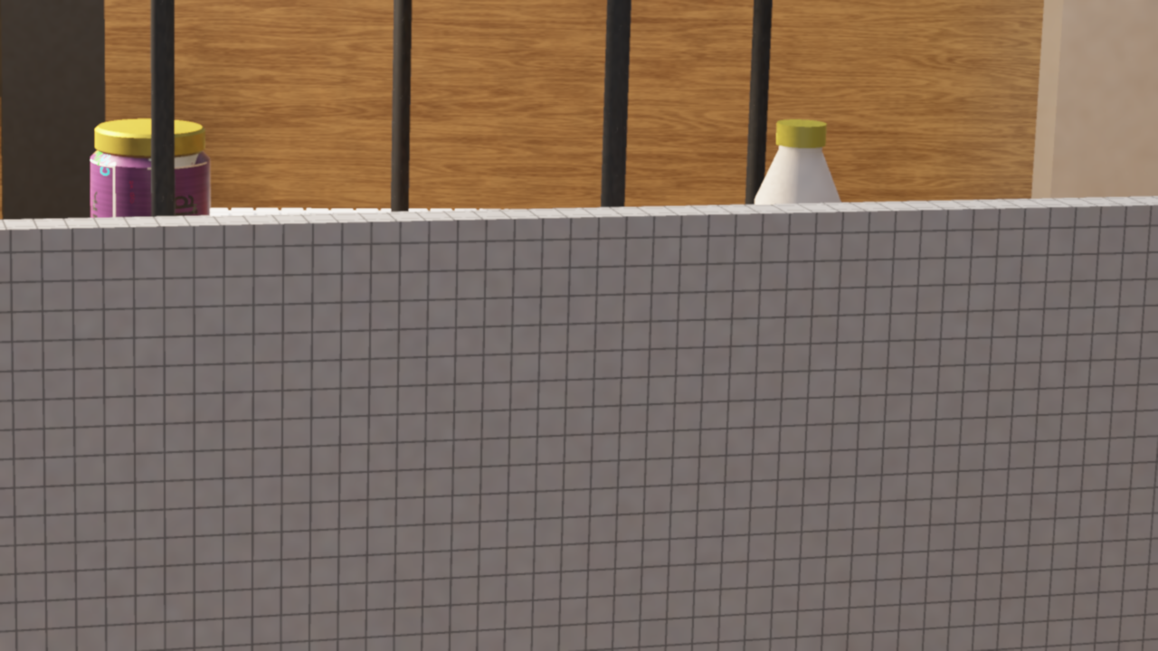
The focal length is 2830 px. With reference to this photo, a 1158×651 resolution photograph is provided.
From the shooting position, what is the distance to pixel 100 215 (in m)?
1.757

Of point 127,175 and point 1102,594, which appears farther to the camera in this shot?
point 127,175

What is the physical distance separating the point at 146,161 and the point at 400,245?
2.183ft

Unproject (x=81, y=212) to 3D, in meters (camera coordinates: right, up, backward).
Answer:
(-0.714, 0.163, -4.062)

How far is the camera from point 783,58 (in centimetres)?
498.4

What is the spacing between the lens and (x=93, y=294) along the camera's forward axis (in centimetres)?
108.1

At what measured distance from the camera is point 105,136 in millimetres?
1747

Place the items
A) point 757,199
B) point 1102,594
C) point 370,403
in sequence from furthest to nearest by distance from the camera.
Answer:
point 757,199 → point 1102,594 → point 370,403

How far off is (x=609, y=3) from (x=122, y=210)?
15.98 inches

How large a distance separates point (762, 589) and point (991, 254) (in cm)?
17.0

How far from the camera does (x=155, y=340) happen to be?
109.1 cm

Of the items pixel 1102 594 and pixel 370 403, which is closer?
pixel 370 403

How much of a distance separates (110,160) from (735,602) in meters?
0.701

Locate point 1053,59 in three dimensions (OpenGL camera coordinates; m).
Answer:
(0.789, 0.443, -4.700)

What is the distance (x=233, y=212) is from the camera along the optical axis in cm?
213.4

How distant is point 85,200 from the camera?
4.060 meters

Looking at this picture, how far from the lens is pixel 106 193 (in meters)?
1.750

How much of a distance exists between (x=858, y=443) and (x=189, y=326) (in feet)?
0.936

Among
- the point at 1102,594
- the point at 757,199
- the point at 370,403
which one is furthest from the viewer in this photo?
the point at 757,199

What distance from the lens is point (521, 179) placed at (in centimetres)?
501.0

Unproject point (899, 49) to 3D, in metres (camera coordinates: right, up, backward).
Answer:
(0.566, 0.488, -4.990)
